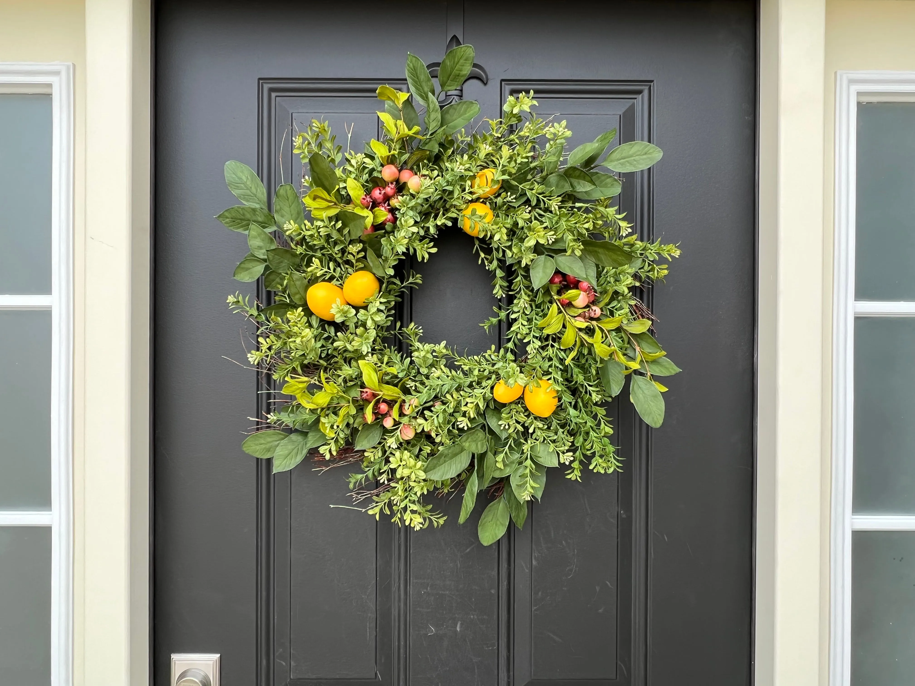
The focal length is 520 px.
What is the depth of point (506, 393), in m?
0.855
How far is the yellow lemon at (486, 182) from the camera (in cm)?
85.3
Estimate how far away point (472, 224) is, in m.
0.858
